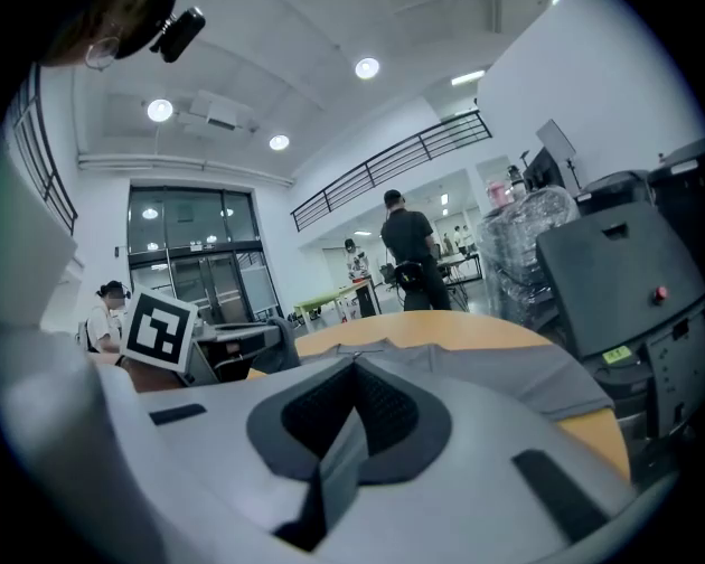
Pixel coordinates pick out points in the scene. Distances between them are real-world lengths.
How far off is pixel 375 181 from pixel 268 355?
4565 mm

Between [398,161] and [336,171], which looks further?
[336,171]

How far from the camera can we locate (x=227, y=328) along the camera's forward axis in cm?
20.0

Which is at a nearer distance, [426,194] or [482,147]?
[482,147]

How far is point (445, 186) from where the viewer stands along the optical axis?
11.304 ft

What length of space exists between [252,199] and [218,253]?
6.948ft

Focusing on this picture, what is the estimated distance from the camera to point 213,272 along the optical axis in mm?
3527

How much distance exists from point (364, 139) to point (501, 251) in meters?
4.83

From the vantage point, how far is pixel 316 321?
4.56 m

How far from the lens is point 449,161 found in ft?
9.11

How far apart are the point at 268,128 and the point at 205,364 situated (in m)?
5.87

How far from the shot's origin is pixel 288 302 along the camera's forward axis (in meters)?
4.89

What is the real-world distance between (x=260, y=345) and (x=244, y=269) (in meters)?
5.02

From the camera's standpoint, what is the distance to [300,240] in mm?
5493

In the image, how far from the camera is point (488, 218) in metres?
0.78

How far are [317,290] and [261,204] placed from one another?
11.172 ft

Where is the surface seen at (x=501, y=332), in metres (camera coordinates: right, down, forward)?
(0.346, 0.121, 0.309)

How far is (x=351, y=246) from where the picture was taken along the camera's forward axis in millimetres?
3454

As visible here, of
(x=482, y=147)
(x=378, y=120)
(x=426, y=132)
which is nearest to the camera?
(x=482, y=147)

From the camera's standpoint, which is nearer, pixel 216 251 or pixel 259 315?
pixel 216 251

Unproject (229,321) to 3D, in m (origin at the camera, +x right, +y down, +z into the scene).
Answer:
(-3.067, 1.014, 3.661)

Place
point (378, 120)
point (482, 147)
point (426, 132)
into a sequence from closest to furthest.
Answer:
point (482, 147) → point (426, 132) → point (378, 120)

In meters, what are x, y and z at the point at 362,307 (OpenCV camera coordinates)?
(0.190, 0.504, 3.352)
